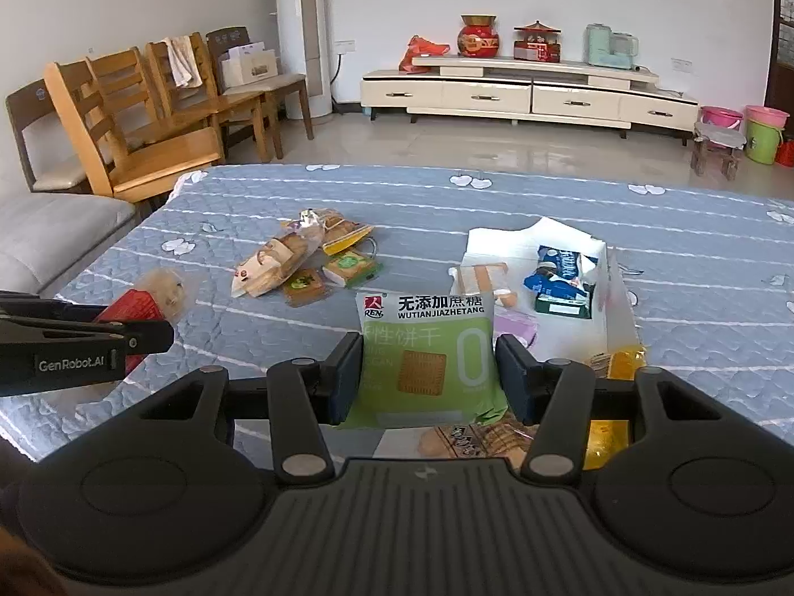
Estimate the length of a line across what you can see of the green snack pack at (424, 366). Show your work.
Actual size ≈ 4.2 cm
Opposite edges: (424, 426), (425, 295)
Apparent size = √((425 - 424)² + (426 - 295)²) = 131 px
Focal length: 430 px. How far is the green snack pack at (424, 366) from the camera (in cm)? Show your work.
Depth = focal length · actual size / apparent size = 430 · 4.2 / 131 = 13.8 cm
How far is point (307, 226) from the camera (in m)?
0.451
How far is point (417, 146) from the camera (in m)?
2.320
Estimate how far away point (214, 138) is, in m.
1.189
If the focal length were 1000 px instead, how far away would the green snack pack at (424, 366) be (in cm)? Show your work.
Depth = focal length · actual size / apparent size = 1000 · 4.2 / 131 = 32.1 cm
